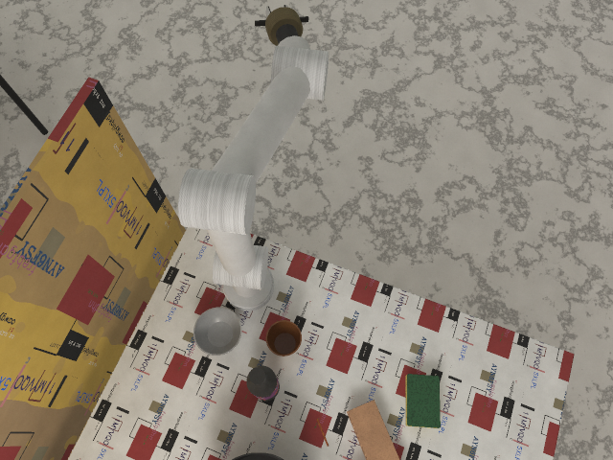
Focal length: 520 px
Seen from the camera, the cup at [283, 337] lies at a depth of 1.204 m.
From the lens, the spot at pixel [43, 62] is about 2.452 m away.
Between the bottle at [262, 382] and the bowl at [217, 331], the nearer to the camera turns out to be the bottle.
The distance from the camera to the sponge at [422, 401] comes out to 1.130 m.
With the spot at pixel [5, 280] set to zero depth, the spot at pixel [75, 296] sits at 0.228 m.
The Euclidean distance from the sponge at [422, 401] to the cup at [283, 337] measures 0.337 m.
The depth of the spot at pixel [256, 22] is 1.086 m.
By my estimate, the spot at pixel [229, 333] is 1.207 m from the camera.
